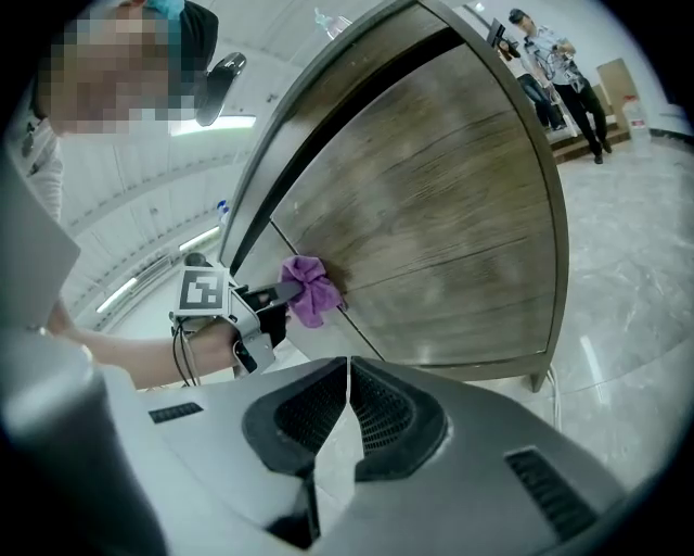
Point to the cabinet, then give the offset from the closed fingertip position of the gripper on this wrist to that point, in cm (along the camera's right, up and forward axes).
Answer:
(457,206), offset (11.9, 12.6, 3.9)

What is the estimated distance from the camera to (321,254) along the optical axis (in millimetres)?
270

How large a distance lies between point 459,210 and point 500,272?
3.65 inches

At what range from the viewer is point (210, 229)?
3255 mm

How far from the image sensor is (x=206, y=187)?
2360 millimetres

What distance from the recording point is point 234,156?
7.347ft

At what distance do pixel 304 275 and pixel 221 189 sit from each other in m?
4.144

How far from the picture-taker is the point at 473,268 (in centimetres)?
17.2

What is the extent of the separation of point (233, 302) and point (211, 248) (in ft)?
17.652

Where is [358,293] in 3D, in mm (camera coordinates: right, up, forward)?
(15, -29, 285)

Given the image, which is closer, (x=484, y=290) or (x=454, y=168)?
(x=454, y=168)

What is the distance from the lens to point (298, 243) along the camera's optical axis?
27.8 cm

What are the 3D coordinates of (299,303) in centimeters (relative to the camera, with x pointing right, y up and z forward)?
(-8.7, -4.6, 27.8)

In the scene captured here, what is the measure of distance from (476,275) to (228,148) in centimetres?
357.1

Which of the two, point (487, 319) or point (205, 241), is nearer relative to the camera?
point (487, 319)

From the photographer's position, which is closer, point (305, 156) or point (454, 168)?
point (454, 168)

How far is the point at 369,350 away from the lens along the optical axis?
38.4 centimetres

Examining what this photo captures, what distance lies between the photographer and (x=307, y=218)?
0.787 ft
